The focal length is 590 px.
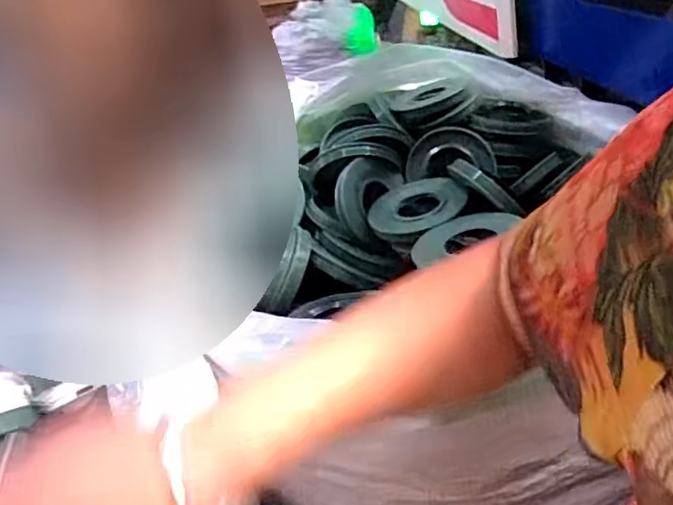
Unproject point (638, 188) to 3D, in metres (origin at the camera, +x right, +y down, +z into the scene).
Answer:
(0.104, -0.022, 0.191)

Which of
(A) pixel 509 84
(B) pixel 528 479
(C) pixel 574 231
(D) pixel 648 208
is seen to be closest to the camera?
(D) pixel 648 208

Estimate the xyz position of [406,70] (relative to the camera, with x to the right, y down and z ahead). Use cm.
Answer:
(12.1, -31.5, 99.7)

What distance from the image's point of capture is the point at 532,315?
0.951ft

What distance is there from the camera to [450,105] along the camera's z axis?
88.6 cm

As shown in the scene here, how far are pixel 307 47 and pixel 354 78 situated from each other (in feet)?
4.967

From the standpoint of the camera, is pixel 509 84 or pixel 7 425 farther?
pixel 509 84

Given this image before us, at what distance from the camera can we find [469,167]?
708 mm

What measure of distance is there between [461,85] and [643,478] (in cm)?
80.4

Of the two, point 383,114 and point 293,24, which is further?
point 293,24

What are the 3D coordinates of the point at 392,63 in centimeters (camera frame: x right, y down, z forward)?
(9.6, -32.5, 99.0)

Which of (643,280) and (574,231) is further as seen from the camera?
(574,231)

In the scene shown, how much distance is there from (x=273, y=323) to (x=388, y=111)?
0.472 meters

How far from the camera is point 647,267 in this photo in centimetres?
18.4

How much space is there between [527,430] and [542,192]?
14.86 inches

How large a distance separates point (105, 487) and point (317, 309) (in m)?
0.250

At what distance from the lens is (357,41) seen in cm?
251.3

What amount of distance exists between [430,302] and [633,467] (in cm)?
17.1

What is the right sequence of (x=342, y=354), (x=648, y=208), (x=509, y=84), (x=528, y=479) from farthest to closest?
1. (x=509, y=84)
2. (x=528, y=479)
3. (x=342, y=354)
4. (x=648, y=208)

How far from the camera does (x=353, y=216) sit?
2.605ft

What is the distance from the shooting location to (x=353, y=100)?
3.277 ft

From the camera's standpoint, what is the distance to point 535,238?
0.283 meters

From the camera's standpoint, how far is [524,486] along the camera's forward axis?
569mm
